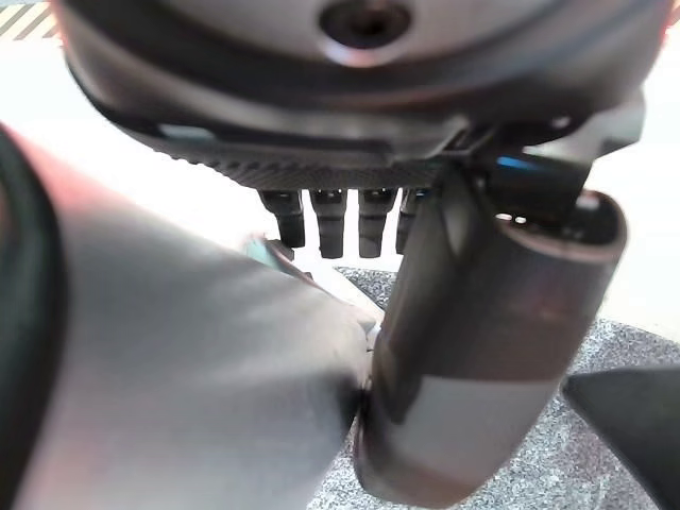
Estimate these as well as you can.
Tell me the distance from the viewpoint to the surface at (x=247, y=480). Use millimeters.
65
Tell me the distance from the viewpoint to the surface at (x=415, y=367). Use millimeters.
80
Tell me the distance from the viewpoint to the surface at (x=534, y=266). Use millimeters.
58
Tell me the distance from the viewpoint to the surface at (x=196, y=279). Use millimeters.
62
